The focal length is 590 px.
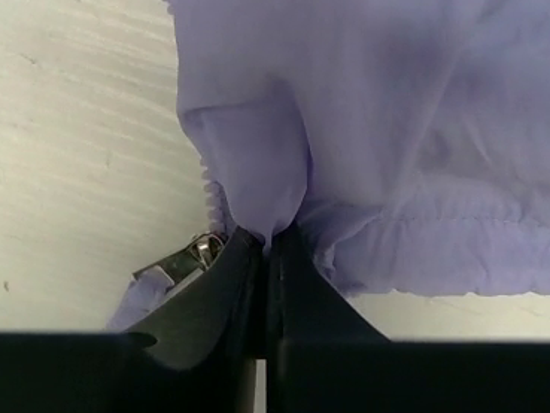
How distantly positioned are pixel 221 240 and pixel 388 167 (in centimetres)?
4.6

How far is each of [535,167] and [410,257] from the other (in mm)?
37

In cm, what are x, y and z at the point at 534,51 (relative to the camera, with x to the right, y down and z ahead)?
(5.9, -3.5, 12.8)

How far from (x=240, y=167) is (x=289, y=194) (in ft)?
0.043

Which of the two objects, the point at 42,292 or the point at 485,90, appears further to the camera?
the point at 42,292

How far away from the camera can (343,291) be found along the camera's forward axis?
0.154 m

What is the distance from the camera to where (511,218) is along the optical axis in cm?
14.5

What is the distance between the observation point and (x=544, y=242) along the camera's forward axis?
0.478ft

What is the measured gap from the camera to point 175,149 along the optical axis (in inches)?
5.66

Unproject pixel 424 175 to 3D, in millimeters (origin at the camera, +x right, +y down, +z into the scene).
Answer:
(36, -8, 141)

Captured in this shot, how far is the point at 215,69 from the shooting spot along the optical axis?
0.129m

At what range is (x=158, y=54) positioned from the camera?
0.444 feet

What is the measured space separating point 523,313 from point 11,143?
5.48 inches

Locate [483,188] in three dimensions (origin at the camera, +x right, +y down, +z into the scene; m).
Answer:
(0.051, -0.004, 0.142)

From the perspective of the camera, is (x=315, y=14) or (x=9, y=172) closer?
(x=315, y=14)

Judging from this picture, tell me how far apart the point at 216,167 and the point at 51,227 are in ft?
0.163

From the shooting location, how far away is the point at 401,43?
12.7 centimetres

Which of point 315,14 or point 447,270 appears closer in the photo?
point 315,14

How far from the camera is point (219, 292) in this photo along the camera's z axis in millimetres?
97

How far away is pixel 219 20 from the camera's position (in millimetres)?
126

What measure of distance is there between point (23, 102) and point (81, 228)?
3.5cm
